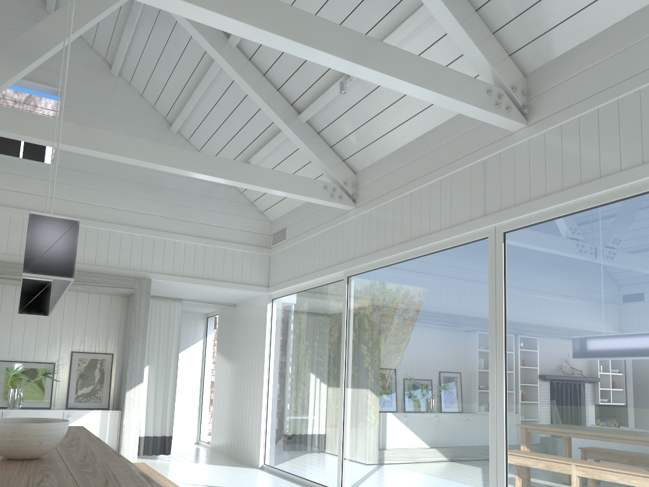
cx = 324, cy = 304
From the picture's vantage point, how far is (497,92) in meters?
3.92

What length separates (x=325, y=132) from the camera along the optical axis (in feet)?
19.2

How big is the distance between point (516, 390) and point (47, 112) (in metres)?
9.63

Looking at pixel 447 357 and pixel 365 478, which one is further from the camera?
pixel 365 478

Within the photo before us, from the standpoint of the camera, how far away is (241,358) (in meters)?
8.65

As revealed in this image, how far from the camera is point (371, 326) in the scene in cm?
562

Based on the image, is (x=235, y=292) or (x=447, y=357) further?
(x=235, y=292)

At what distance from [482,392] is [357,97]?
2.92 m

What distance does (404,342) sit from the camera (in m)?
5.12

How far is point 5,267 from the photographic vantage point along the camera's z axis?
6312 mm

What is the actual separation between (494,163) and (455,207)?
1.61 ft

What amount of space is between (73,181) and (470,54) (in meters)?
5.03

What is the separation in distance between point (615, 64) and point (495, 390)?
227cm

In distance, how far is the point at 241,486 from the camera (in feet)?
20.8

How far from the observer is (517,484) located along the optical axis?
3.84 m

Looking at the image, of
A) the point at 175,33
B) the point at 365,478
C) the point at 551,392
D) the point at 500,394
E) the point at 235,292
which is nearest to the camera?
the point at 551,392

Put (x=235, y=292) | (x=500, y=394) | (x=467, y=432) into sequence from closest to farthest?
(x=500, y=394) → (x=467, y=432) → (x=235, y=292)

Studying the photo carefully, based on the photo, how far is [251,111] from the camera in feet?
20.7

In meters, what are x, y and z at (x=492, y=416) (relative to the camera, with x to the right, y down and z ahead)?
(1.23, 0.82, 4.07)

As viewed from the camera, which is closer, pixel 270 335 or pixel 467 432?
pixel 467 432

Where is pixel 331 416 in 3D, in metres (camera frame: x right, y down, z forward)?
(0.07, 1.25, 6.21)

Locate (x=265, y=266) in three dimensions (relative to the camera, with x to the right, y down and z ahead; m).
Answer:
(-0.84, -0.55, 7.98)

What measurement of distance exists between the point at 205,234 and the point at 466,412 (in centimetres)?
460
